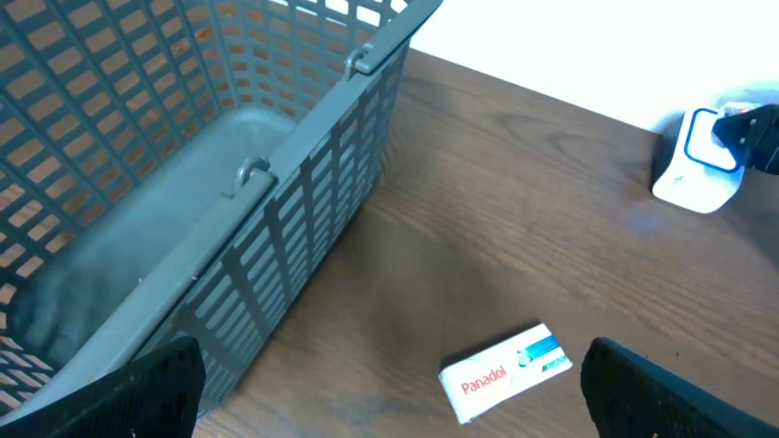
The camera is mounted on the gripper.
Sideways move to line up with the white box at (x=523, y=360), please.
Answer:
13.3 cm to the right.
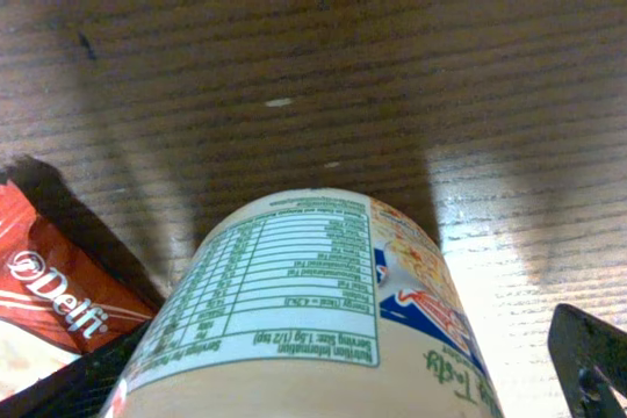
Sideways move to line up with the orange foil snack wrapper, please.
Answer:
6.1 cm to the left.
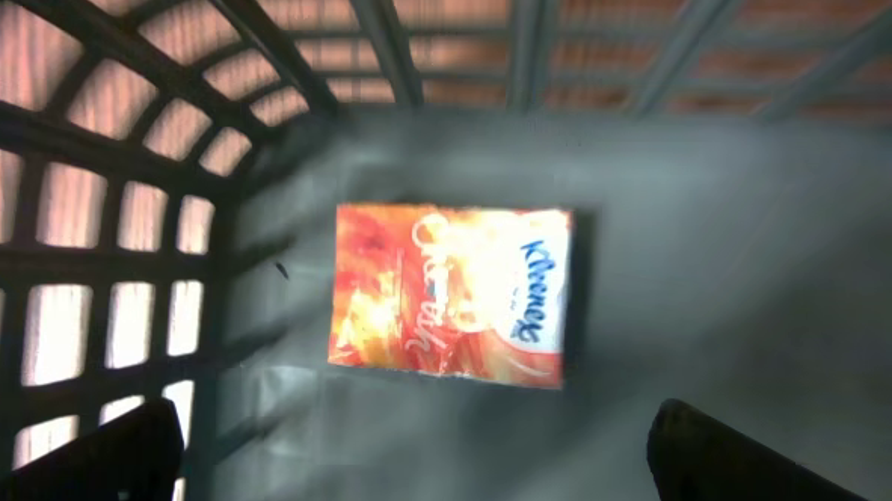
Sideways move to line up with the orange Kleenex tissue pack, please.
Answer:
1.2 cm to the right.
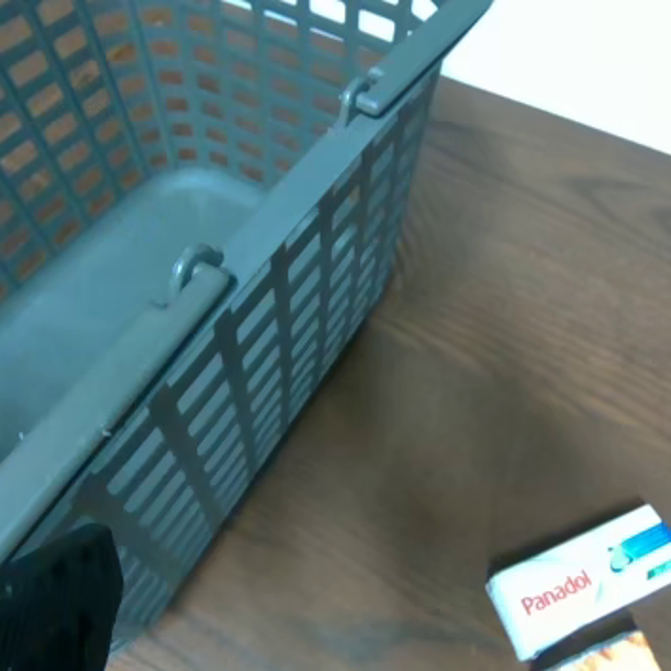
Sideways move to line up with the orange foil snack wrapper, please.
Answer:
12.7 cm to the right.
